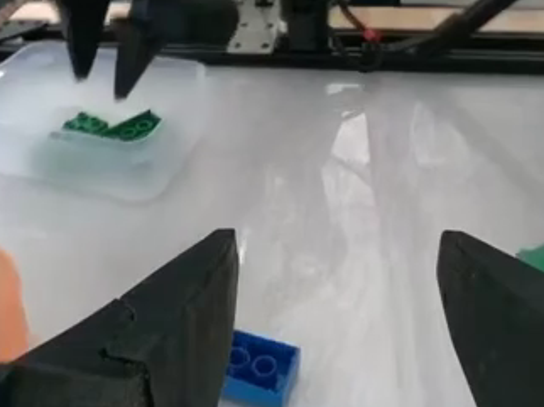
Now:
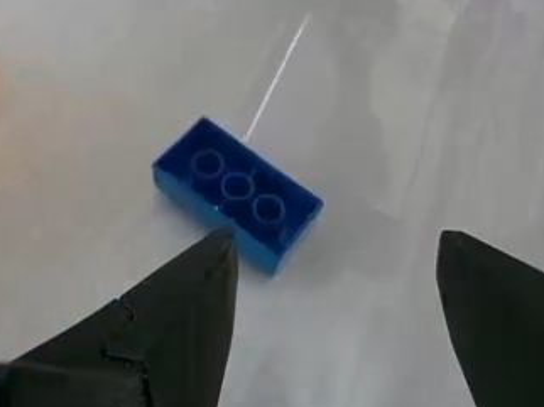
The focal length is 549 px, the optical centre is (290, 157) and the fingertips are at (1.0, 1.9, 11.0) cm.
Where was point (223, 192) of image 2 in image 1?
[229, 364]
